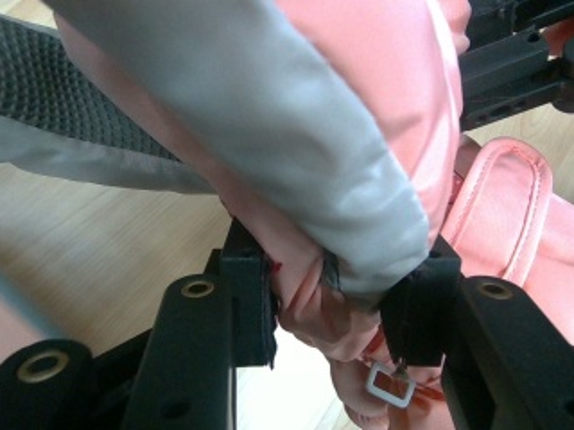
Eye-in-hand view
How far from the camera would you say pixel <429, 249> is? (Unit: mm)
~76 millimeters

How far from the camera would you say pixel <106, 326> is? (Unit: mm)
~231 millimeters

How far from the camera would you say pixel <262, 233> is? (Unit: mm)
~80 millimeters

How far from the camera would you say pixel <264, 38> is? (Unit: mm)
~48 millimeters

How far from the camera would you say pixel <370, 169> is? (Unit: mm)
~61 millimeters

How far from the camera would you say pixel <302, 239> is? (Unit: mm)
~78 millimeters

